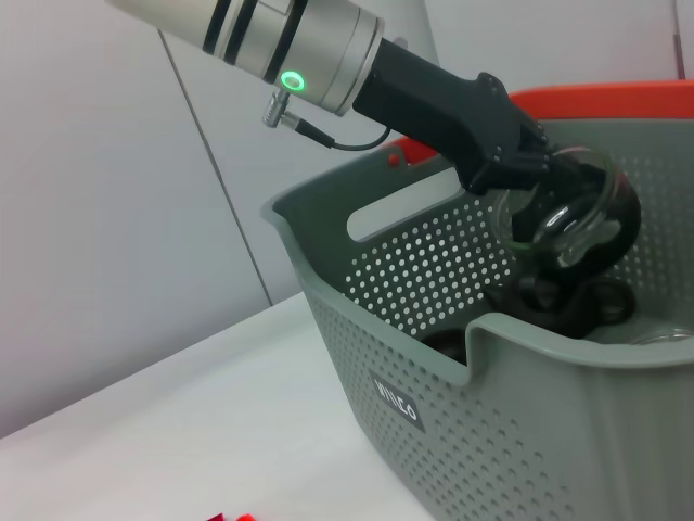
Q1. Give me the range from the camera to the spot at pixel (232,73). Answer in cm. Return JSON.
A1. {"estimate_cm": 73.7}

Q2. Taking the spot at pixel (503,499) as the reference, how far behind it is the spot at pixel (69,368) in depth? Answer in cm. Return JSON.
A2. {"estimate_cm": 45.5}

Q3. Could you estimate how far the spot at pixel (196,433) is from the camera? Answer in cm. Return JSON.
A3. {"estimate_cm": 59.2}

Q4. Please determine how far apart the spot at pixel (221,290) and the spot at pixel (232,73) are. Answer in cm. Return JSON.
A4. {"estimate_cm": 25.3}

